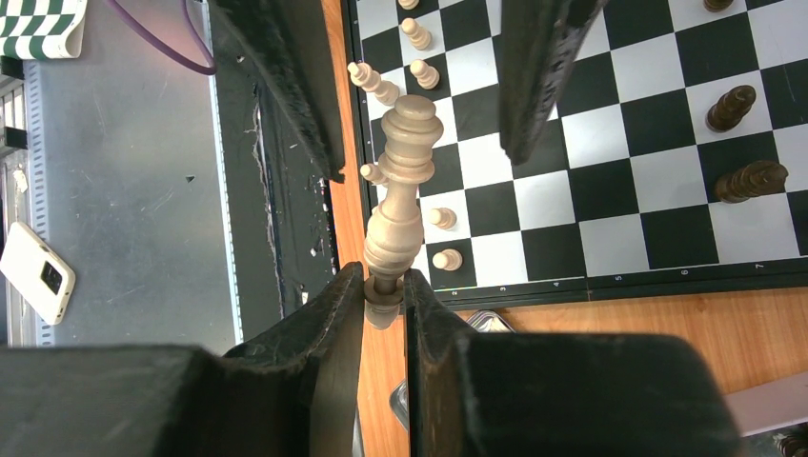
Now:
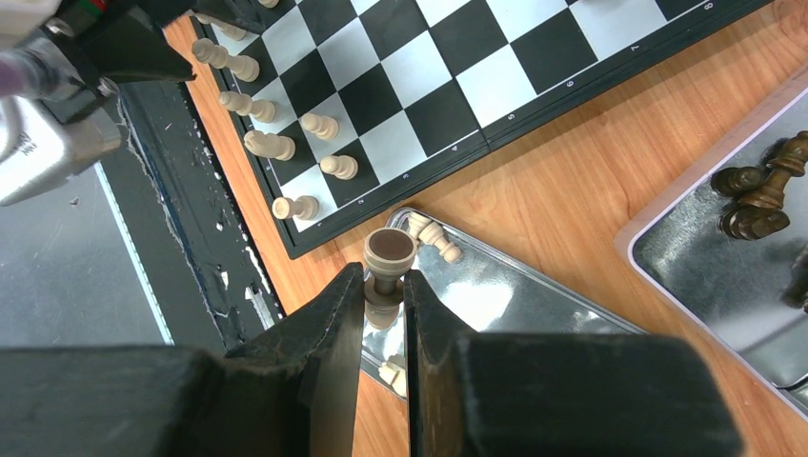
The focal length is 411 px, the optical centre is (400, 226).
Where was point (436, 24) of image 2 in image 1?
[577, 168]
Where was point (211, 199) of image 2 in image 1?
[313, 225]
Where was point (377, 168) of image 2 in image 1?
[479, 271]
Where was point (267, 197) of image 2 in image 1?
hidden
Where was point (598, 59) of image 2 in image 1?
[720, 261]
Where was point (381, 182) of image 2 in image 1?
[478, 285]
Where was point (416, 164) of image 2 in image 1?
[516, 283]
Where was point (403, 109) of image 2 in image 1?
[520, 230]
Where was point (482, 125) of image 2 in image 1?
[589, 274]
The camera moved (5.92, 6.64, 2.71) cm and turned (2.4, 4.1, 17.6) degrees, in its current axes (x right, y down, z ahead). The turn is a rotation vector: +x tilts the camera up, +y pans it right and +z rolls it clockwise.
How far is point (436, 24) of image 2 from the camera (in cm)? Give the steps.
Same point in image 1: (577, 168)
Lens distortion: small
Corrected for the turn = (577, 168) rotated by (-2.4, -4.1, -17.6) degrees = (520, 142)
Disparity in y = 142 - 24 = 118 px
Pixels from centre = 142 - 226 = -84 px
Depth = (focal length × move down - pixels from centre × move ahead) / disparity = (411 × 6.64 - (-84) × 2.71) / 118 = (2729.04 - (-227.64)) / 118 = 2956.68 / 118 = 25.1 cm
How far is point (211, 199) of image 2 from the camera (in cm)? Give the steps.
Same point in image 1: (313, 225)
Lens distortion: small
Corrected for the turn = (313, 225) rotated by (-2.4, -4.1, -17.6) degrees = (289, 274)
Disparity in x = 289 - 211 = 78 px
Pixels from centre = 289 - 400 = -111 px
Depth = (focal length × move right - pixels from centre × move ahead) / disparity = (411 × 5.92 - (-111) × 2.71) / 78 = (2433.12 - (-300.81)) / 78 = 2733.93 / 78 = 35.1 cm
